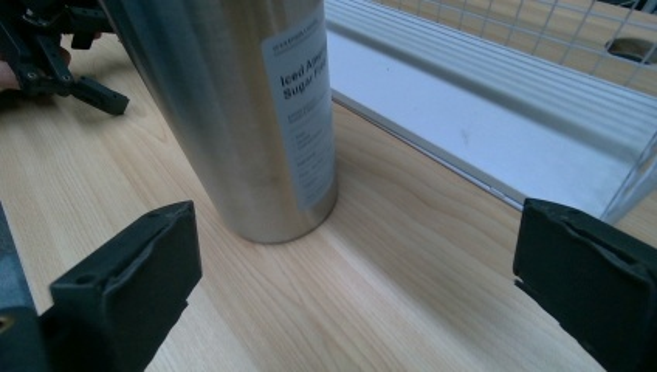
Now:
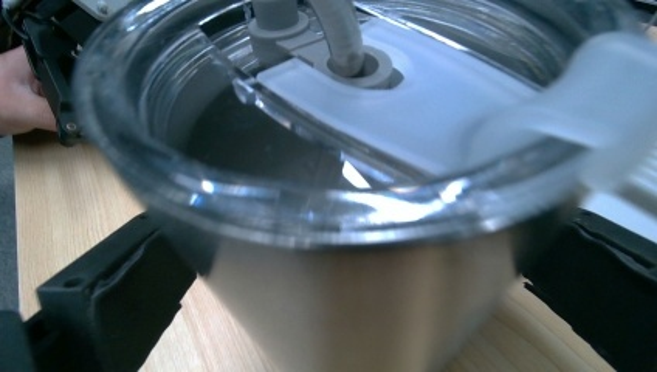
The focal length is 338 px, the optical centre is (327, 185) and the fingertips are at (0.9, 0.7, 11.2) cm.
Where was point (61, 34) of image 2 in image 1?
[10, 2]
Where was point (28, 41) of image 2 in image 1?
out of view
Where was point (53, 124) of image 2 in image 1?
[12, 83]
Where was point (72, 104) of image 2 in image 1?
[31, 57]
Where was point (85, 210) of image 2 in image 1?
[52, 151]
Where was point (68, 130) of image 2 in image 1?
[30, 78]
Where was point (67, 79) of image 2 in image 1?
[24, 39]
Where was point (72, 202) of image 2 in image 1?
[38, 148]
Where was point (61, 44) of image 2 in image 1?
[11, 9]
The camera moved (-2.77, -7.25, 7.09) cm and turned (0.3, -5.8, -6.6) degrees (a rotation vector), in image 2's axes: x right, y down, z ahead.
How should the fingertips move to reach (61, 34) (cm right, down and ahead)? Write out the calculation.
Same point in image 1: (10, 2)
Lens distortion: small
Without the rotation = (10, 2) rotated by (-0.3, 5.8, 6.6) degrees = (90, -12)
Disparity in y = -12 - 34 = -46 px
Pixels from centre = -12 - 185 = -197 px
Depth = (focal length * move down - pixels from centre * move ahead) / disparity = (338 * (-7.25) - (-197) * 7.09) / (-46) = (-2450.5 - (-1396.73)) / (-46) = -1053.77 / (-46) = 22.9 cm
Right of the camera ~ -18.3 cm
Down from the camera ~ -10.3 cm
Offset = (right, down, depth) - fingertips = (-18.3, -10.3, 22.9) - (0.9, 0.7, 11.2) = (-19.2, -11.0, 11.7) cm
Between the fingers? no
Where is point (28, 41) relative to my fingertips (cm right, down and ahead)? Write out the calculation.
Same point in image 1: out of view, so can't triangulate
Depth by eye ~ 21.7 cm
Right of the camera ~ -19.4 cm
Down from the camera ~ -9.4 cm
Offset = (right, down, depth) - fingertips = (-19.4, -9.4, 21.7) - (0.9, 0.7, 11.2) = (-20.3, -10.1, 10.5) cm
Between the fingers? no
